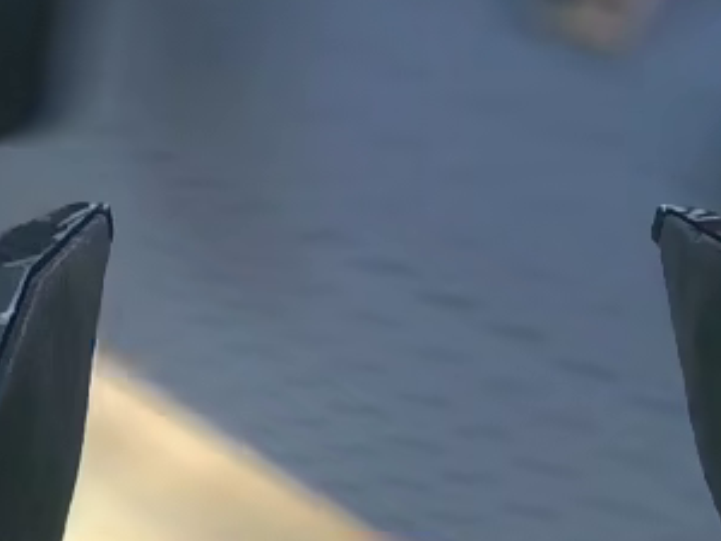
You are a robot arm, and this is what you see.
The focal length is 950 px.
Input: From where this photo was taken, how far away is the spot at pixel 501,515 (m)?
Output: 0.349 m
Input: Where along the depth axis is the spot at pixel 243,405, counting from the camera (m)?
Output: 0.396 m
Input: Distance of the spot at pixel 614,431 from the lens (m)?
Output: 0.303 m
Input: Of the spot at pixel 193,224 and the spot at pixel 409,179, which sits deeper in the scene?
Output: the spot at pixel 193,224
Input: Distance of the spot at pixel 70,104 from the lens (m)?
Output: 0.357 m
